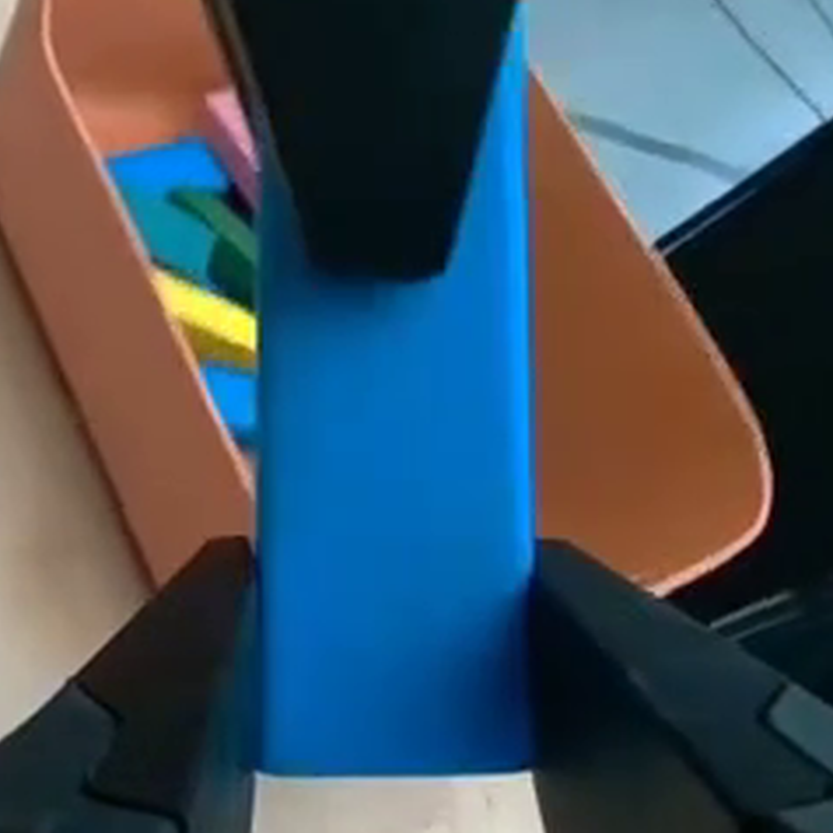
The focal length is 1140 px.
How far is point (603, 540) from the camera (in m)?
0.391
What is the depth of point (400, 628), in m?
0.099
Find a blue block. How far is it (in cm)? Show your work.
Location: (397, 386)
Endpoints: (259, 405), (529, 401)
Span in pixels = √((529 − 259)² + (405 − 401)²) = 270 px
Physical span ≈ 2.4 cm
Distance from the camera = focal length × physical span ÷ span in pixels = 1140 × 2.4 ÷ 270 = 10.1 cm
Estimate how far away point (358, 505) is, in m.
0.101
